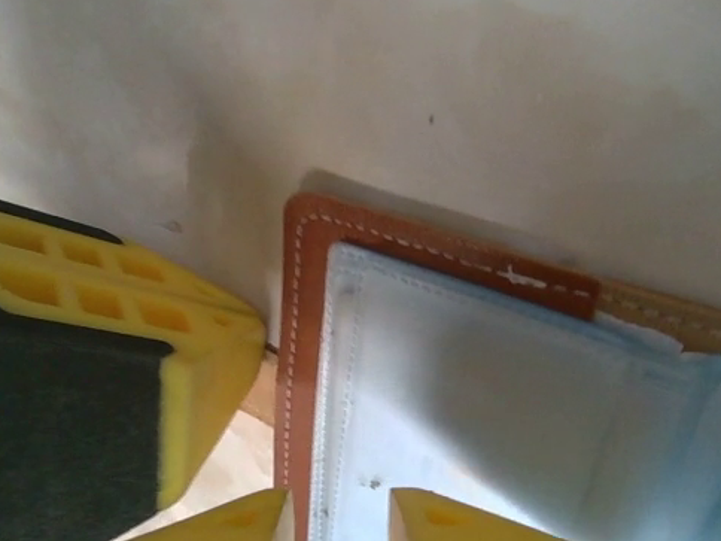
For this image, determine the depth of the surface at (256, 35). I need it in mm. Just the number.
109
For this image, determine the depth of the surface at (264, 298). I need it in mm. Just the number.
131
For this image, determine the depth of the surface at (289, 187). I need it in mm. Just the number.
116
